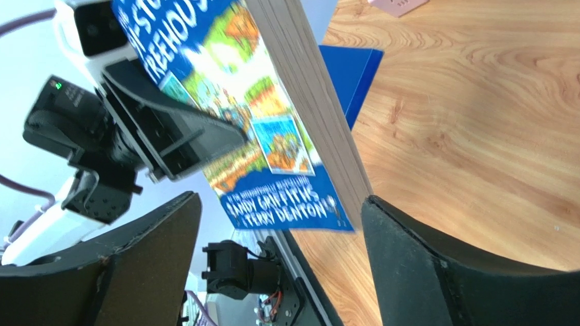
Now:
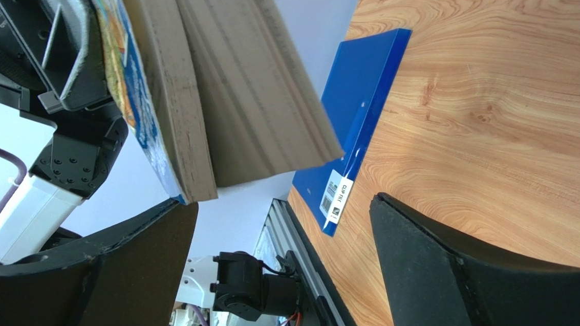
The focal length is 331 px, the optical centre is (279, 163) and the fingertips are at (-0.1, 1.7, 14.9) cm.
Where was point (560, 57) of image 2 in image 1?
[494, 107]
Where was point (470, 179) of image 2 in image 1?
[425, 192]
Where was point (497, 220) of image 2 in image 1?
[442, 227]
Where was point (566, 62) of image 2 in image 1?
[497, 112]
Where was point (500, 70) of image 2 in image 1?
[452, 107]
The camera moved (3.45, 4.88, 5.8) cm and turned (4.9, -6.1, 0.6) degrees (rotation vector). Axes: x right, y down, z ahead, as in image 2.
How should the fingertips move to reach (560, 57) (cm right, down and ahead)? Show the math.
Match in image 1: (494, 107)
Lens distortion: small
Without the rotation = (494, 107) rotated by (-4.9, 6.1, -0.6) degrees = (545, 130)
Shift in y = 130 - 57 = 73 px
Pixels from centre = 130 - 163 = -33 px
Depth = (focal length × move down - pixels from centre × move ahead) / shift = (331 × 4.88 - (-33) × 5.8) / 73 = (1615.28 - (-191.4)) / 73 = 1806.68 / 73 = 24.7 cm
Right of the camera ≈ 21.3 cm
Down from the camera ≈ -8.1 cm
Offset = (right, down, depth) - fingertips = (21.3, -8.1, 24.7) - (-0.1, 1.7, 14.9) = (21.4, -9.8, 9.8) cm
Would the fingertips close on that exact spot? no
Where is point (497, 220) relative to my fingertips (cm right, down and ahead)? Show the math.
Match in image 1: (442, 227)
Lens distortion: small
Without the rotation = (442, 227) rotated by (-4.9, 6.1, -0.6) degrees = (493, 260)
Shift in y = 260 - 220 = 40 px
Pixels from centre = 260 - 163 = 97 px
Depth = (focal length × move down - pixels from centre × move ahead) / shift = (331 × 4.88 - 97 × 5.8) / 40 = (1615.28 - 562.6) / 40 = 1052.68 / 40 = 26.3 cm
Right of the camera ≈ 17.6 cm
Down from the camera ≈ 4.7 cm
Offset = (right, down, depth) - fingertips = (17.6, 4.7, 26.3) - (-0.1, 1.7, 14.9) = (17.7, 3.0, 11.4) cm
Would the fingertips close on that exact spot? no
